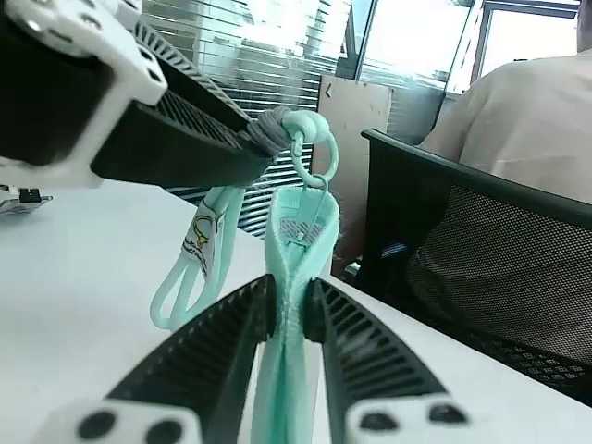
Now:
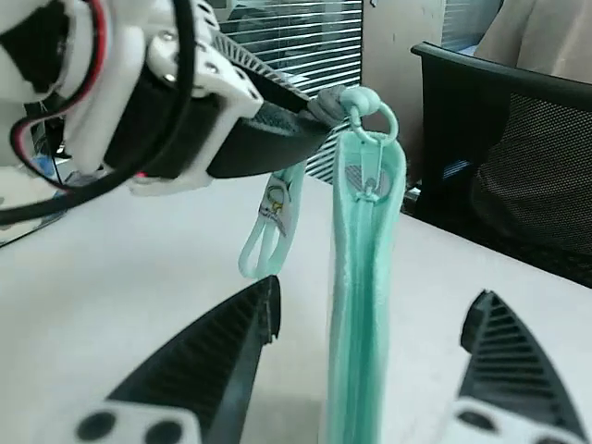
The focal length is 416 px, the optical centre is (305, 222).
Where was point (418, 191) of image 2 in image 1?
[358, 267]
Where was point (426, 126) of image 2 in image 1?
[371, 204]
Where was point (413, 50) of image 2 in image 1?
[362, 134]
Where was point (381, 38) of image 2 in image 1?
[334, 124]
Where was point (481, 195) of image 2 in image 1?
[417, 274]
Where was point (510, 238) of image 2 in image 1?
[441, 318]
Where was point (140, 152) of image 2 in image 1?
moved
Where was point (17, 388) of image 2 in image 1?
out of view
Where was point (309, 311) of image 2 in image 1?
hidden
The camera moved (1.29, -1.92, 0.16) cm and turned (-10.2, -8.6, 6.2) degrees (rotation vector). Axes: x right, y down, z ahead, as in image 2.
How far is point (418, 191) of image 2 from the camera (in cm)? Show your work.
Match in image 1: (358, 267)
Lens distortion: small
Without the rotation = (358, 267) rotated by (10.2, 8.6, -6.2) degrees = (424, 183)
Parallax in y = 183 - 191 = -8 px, too small to triangulate
Depth by eye ~ 84.6 cm
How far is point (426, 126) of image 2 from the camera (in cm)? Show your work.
Match in image 1: (371, 204)
Lens distortion: small
Without the rotation = (371, 204) rotated by (10.2, 8.6, -6.2) degrees = (433, 115)
Parallax in y = 115 - 126 = -11 px
Pixels from centre = 115 - 222 = -107 px
Depth = (focal length * move down - pixels from centre * move ahead) / parallax = (416 * (-1.92) - (-107) * 0.16) / (-11) = (-798.72 - (-17.12)) / (-11) = -781.6 / (-11) = 71.1 cm
